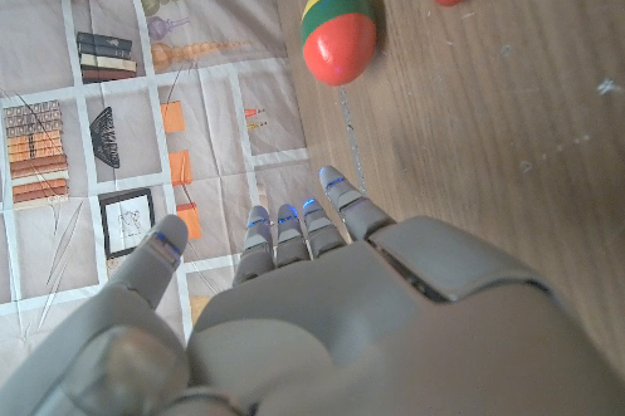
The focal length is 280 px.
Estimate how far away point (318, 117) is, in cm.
43.0
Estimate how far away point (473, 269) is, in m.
0.060
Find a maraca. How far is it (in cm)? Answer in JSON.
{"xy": [340, 14], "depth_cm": 18.8}
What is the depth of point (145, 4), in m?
0.560
